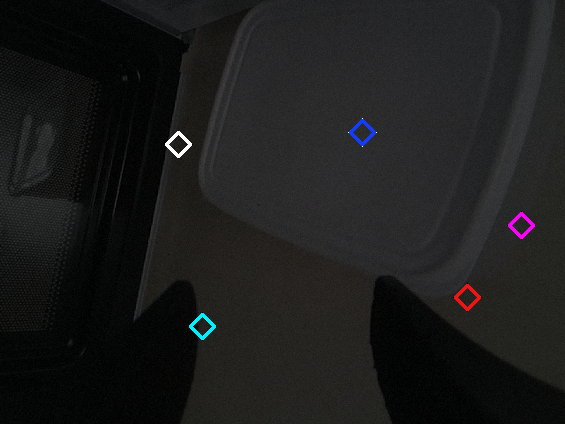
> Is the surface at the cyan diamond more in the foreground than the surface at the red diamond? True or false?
False.
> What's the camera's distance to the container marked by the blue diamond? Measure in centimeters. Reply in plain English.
The depth is 21.4 centimeters.
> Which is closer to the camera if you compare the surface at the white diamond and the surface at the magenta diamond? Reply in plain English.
That would be the surface at the magenta diamond.
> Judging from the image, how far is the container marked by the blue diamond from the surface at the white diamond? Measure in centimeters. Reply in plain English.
The distance is about 25.1 centimeters.
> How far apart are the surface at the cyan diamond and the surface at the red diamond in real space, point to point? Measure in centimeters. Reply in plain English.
It's about 22.0 centimeters.
